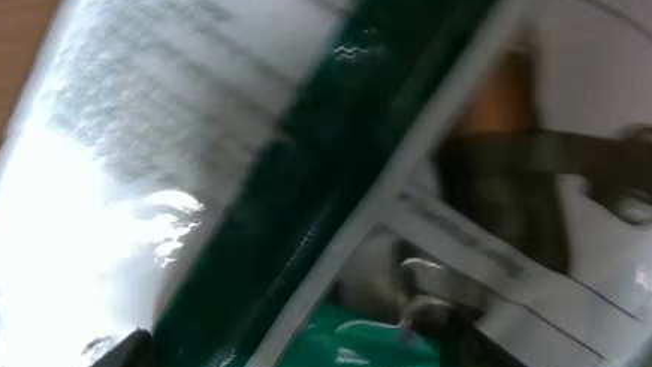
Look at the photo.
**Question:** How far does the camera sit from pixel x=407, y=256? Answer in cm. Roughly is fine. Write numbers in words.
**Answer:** ten centimetres

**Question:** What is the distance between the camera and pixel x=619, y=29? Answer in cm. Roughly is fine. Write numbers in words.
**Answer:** nine centimetres

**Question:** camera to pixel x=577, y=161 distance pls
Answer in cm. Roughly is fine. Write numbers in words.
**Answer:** ten centimetres

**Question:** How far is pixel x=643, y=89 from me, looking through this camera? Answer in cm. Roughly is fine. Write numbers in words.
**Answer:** nine centimetres

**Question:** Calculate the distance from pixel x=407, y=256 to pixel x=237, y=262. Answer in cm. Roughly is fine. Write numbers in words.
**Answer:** four centimetres

